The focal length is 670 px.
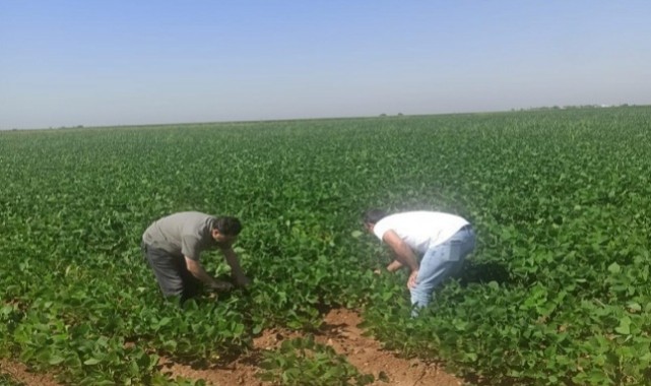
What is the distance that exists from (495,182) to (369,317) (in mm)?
6956

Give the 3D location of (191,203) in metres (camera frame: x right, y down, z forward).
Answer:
(-2.34, 0.19, 11.66)

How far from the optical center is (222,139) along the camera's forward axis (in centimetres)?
4081

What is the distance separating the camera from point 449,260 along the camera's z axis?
565 centimetres

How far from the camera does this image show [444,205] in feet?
32.7

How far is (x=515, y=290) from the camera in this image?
18.4ft

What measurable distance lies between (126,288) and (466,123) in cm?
4818

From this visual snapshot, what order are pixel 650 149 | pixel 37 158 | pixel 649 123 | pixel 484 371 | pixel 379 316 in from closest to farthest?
pixel 484 371
pixel 379 316
pixel 650 149
pixel 37 158
pixel 649 123

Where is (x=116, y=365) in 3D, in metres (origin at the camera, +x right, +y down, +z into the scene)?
(-1.46, 1.20, 4.65)

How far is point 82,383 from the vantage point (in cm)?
462

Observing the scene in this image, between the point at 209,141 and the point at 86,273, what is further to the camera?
the point at 209,141

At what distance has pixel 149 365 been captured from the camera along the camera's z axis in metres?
4.68

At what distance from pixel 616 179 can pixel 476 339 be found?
24.8 feet

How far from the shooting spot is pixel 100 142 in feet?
142

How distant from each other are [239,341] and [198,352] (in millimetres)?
341

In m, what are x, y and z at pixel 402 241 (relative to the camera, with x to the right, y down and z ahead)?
(0.67, 0.42, 5.78)

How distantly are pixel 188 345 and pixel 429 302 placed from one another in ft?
6.56

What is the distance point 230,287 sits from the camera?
6289 mm

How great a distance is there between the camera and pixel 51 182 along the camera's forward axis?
16.7 meters

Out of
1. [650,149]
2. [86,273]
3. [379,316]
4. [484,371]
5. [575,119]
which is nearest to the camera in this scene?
[484,371]

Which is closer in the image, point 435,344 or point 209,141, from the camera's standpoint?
point 435,344

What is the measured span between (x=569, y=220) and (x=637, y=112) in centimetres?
6027

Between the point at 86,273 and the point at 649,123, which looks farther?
the point at 649,123
